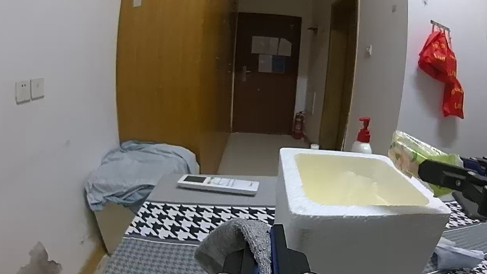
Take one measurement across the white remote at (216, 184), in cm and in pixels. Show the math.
Actual size ≈ 19.0 cm
Edges: (178, 180), (257, 189)
Apparent size = √((257 - 178)² + (189 - 180)²) = 80 px
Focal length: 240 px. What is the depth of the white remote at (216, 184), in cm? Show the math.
Distance = focal length × actual size / apparent size = 240 × 19.0 / 80 = 57.0 cm
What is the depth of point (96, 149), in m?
1.143
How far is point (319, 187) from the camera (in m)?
0.348
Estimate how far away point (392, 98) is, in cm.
142.1
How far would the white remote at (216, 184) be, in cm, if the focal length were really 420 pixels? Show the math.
Distance = focal length × actual size / apparent size = 420 × 19.0 / 80 = 99.8 cm
